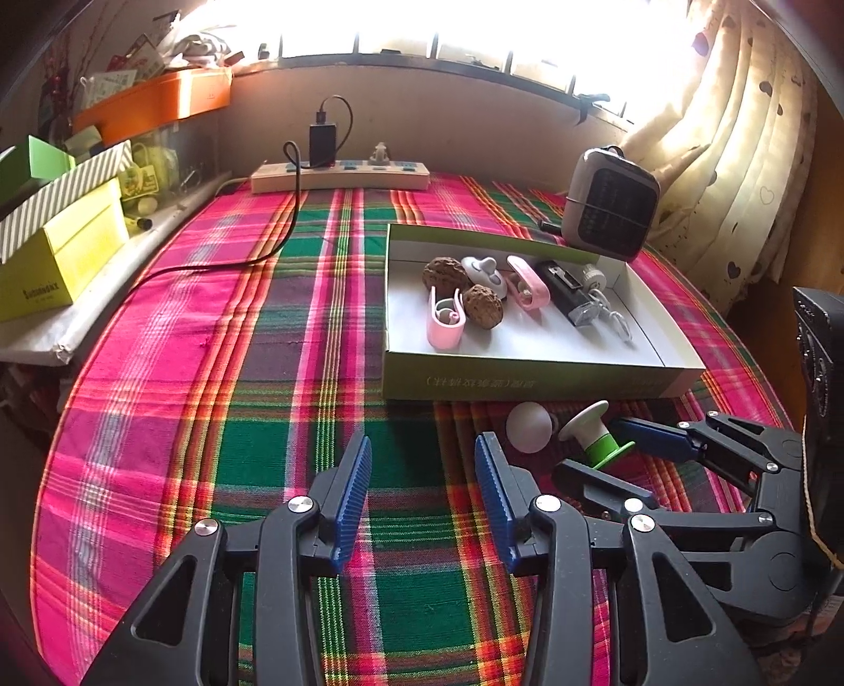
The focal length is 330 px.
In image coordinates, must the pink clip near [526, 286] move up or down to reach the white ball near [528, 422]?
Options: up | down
down
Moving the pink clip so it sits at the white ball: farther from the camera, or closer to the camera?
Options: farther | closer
closer
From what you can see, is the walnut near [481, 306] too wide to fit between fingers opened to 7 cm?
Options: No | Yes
No
